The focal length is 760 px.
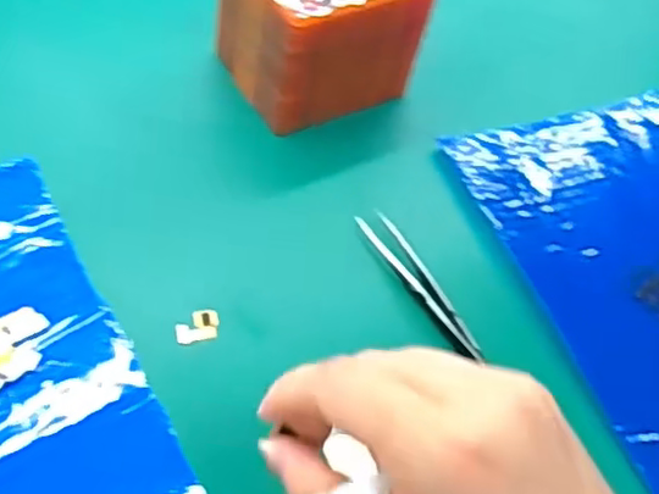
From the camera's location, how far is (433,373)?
0.225 m

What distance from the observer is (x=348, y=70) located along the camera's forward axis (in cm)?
41.4

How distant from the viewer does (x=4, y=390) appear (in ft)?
1.037

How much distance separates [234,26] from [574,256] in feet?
0.709

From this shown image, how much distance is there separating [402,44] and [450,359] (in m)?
0.235

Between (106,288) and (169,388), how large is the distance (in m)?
0.061

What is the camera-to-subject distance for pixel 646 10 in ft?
1.822

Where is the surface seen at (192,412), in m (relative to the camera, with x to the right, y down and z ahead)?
(-0.061, 0.073, 0.326)

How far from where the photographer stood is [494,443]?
0.199m

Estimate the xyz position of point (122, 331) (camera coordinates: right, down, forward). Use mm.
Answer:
(-98, 40, 345)

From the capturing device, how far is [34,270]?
356 millimetres

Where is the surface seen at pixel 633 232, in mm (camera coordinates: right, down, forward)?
(154, -6, 423)

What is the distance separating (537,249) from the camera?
402 mm

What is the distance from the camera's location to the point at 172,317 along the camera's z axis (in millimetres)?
351

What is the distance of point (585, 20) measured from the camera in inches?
21.47
